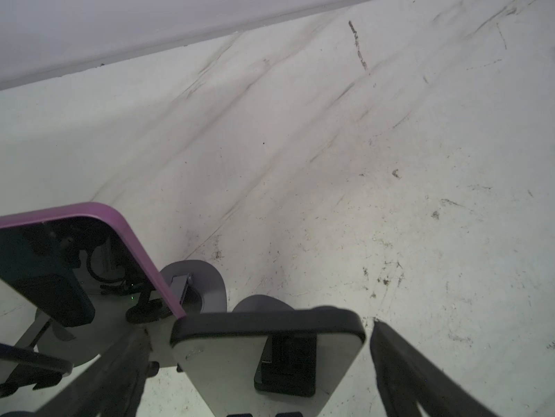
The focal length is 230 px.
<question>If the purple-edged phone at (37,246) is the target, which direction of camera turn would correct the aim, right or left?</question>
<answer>left</answer>
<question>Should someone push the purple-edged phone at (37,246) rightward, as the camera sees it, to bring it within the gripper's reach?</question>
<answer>yes</answer>
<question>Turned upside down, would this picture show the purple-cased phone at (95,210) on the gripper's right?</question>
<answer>yes</answer>
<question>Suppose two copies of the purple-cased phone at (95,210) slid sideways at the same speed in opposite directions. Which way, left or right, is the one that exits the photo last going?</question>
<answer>right</answer>
